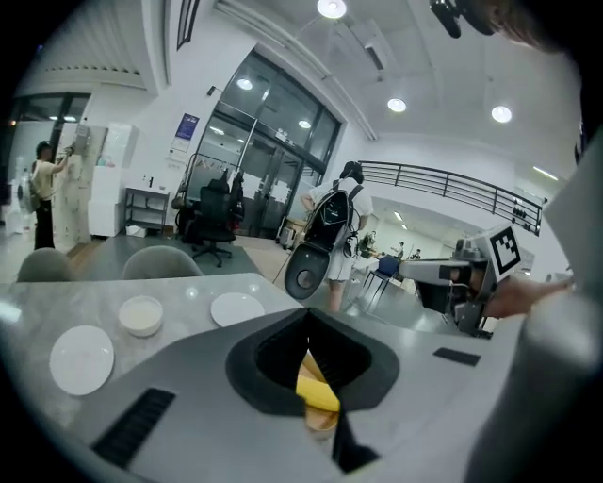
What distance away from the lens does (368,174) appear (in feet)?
15.415

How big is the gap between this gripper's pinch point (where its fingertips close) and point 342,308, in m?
2.136

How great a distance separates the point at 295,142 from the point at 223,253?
11.020 feet

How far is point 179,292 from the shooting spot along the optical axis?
1.119 feet

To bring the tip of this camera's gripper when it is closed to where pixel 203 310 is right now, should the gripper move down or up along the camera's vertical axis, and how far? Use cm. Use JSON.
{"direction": "down", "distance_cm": 14.9}

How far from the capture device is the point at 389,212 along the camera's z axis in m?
4.899

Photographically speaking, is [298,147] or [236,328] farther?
[298,147]

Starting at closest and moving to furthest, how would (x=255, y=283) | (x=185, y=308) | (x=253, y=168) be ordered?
(x=185, y=308)
(x=255, y=283)
(x=253, y=168)

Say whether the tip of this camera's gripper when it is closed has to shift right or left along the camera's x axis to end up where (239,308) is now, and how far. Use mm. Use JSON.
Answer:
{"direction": "left", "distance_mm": 215}

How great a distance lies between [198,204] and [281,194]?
6.932 ft

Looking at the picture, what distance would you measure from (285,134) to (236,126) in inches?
50.44

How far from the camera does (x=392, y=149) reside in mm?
4013

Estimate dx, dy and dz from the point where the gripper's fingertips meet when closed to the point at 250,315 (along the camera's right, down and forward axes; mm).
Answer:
(-177, 179, 281)

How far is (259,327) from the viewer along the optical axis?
7.0 centimetres

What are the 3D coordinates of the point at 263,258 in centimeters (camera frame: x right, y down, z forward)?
(-80.8, 37.0, 267.0)

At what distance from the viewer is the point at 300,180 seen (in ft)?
13.384

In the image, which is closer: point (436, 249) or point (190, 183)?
point (190, 183)

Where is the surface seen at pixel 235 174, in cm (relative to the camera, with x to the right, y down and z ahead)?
(-136.0, -125.8, 246.1)

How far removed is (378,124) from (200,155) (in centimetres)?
538.2

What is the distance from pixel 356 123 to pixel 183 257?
6.074 meters

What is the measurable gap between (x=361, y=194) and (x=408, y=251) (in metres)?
4.866

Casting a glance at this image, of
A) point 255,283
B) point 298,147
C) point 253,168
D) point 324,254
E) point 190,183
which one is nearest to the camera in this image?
point 255,283

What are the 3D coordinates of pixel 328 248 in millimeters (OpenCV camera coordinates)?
(180, 69, 1101)

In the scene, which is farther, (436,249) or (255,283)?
(436,249)

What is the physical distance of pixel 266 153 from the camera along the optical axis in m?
3.127

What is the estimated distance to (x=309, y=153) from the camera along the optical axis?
152.93 inches

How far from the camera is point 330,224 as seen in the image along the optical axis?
1.104 m
